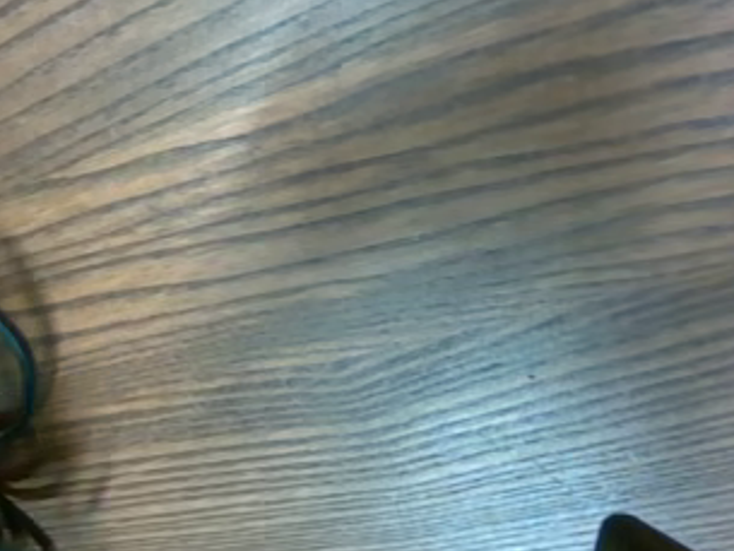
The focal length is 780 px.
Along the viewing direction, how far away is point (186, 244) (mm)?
approximately 207 mm
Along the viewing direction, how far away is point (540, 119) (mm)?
approximately 185 mm
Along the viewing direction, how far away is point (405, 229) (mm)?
approximately 198 mm
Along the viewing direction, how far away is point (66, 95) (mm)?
approximately 196 mm
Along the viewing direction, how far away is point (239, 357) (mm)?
approximately 218 mm
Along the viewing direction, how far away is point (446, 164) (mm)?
approximately 191 mm
